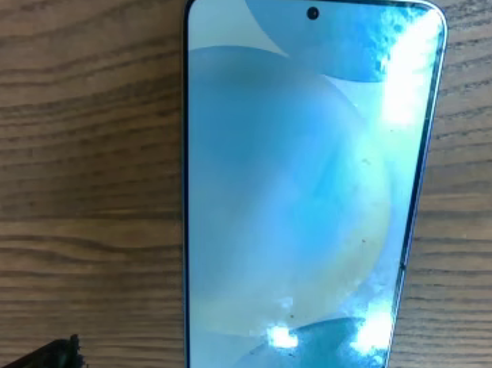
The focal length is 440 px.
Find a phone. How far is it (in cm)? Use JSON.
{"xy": [312, 65], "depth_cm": 12.9}
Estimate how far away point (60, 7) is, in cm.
13.6
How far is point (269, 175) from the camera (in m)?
0.141
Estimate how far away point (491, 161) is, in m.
0.143
